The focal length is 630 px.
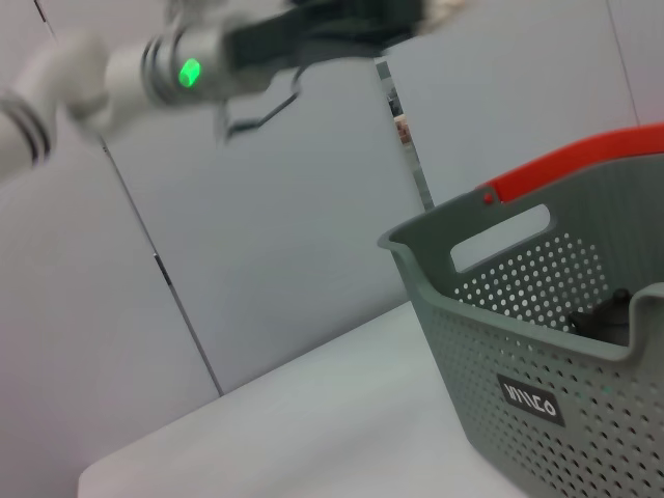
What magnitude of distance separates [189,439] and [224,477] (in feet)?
0.457

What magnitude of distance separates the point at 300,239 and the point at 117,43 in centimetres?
34.2

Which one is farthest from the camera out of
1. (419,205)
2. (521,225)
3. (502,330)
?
(419,205)

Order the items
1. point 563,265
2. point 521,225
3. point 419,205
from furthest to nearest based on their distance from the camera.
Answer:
point 419,205 → point 521,225 → point 563,265

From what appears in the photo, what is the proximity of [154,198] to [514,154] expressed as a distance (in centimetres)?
45.7

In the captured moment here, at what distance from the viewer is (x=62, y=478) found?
2.676 feet

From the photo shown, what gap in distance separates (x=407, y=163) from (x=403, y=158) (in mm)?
10

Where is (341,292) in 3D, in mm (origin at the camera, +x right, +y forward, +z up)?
(5, 921, -60)

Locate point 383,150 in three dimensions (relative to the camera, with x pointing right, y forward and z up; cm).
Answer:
(6.5, 91.7, 14.6)

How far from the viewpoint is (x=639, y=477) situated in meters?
0.312

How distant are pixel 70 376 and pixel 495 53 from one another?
65.2 cm

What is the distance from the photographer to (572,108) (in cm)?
64.4

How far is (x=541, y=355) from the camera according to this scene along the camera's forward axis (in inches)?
13.44

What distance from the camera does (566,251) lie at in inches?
23.31

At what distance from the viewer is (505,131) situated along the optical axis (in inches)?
29.53

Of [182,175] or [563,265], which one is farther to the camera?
[182,175]

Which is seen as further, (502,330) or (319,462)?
(319,462)

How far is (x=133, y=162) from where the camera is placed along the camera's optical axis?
80.8 centimetres

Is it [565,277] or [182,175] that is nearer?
[565,277]

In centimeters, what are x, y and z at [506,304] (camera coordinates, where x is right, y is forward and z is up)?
(15.4, 57.8, -4.9)

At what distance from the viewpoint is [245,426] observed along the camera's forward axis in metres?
0.745

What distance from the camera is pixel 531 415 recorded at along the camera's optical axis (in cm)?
38.5

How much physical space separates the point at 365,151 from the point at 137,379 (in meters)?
0.443
